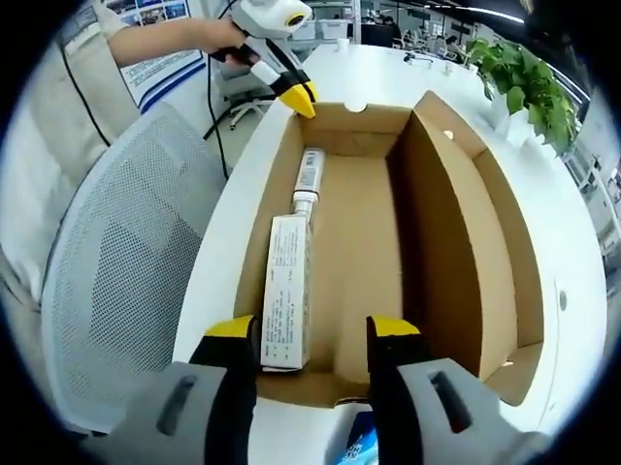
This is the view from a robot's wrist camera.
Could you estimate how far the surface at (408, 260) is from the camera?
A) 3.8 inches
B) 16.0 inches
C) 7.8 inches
C
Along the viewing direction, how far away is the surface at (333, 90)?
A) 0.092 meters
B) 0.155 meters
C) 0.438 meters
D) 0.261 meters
C
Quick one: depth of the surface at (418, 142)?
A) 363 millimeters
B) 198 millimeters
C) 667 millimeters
B
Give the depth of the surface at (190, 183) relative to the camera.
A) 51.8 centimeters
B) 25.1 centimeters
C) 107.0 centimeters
B
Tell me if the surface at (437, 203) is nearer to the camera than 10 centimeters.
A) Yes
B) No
B
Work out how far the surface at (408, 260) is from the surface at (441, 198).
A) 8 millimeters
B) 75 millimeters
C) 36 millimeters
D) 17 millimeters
B
